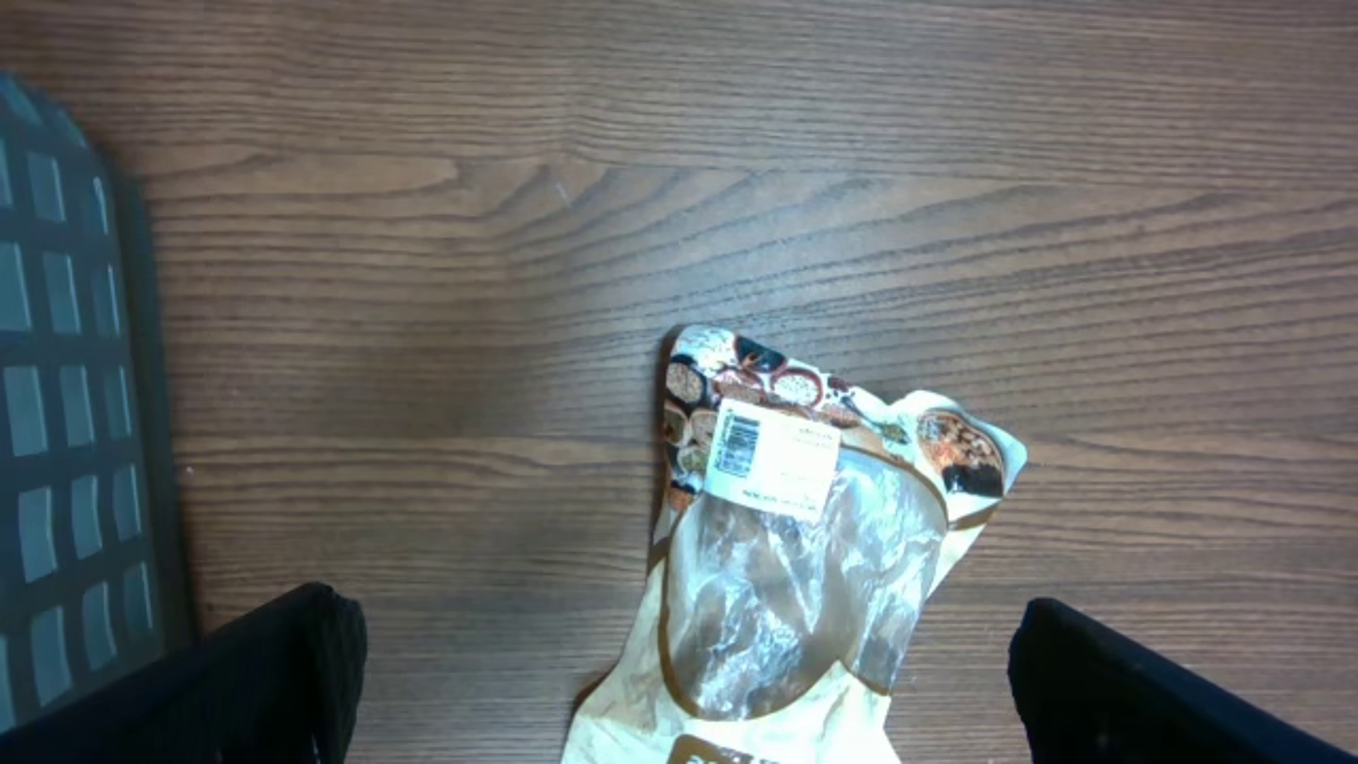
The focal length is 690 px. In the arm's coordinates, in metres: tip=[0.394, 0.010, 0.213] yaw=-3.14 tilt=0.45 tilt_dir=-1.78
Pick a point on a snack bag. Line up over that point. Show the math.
Snack bag: pixel (837, 489)
Going straight down, the gripper lands at: (632, 452)
Gap right in the image ~ 0.079 m
Gap up in the image ~ -0.009 m
Image right, in the arm's axes = (cos(yaw), sin(yaw)) = (cos(-3.14), sin(-3.14)) = (-1.000, -0.002)
Image up, in the arm's axes = (-sin(yaw), cos(yaw)) = (0.002, -1.000)
Move = gap right * image right + gap up * image up = 0.079 * (-1.000, -0.002) + (-0.009) * (0.002, -1.000) = (-0.079, 0.009) m
Target = tip + move = (0.394, 0.010) + (-0.079, 0.009) = (0.315, 0.019) m
Distance to move = sqrt((-0.079)**2 + 0.009**2) = 0.080 m
Lined up already (within 0.02 m)? 0.080 >= 0.02, so no
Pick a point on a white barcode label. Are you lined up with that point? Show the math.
White barcode label: pixel (775, 448)
Going straight down, the gripper lands at: (632, 452)
Gap right in the image ~ 0.054 m
Gap up in the image ~ 0.007 m
Image right, in the arm's axes = (cos(yaw), sin(yaw)) = (cos(-3.14), sin(-3.14)) = (-1.000, -0.002)
Image up, in the arm's axes = (-sin(yaw), cos(yaw)) = (0.002, -1.000)
Move = gap right * image right + gap up * image up = 0.054 * (-1.000, -0.002) + 0.007 * (0.002, -1.000) = (-0.054, -0.007) m
Target = tip + move = (0.394, 0.010) + (-0.054, -0.007) = (0.340, 0.003) m
Distance to move = sqrt((-0.054)**2 + (-0.007)**2) = 0.054 m
Lined up (within 0.02 m)? 0.054 >= 0.02, so no
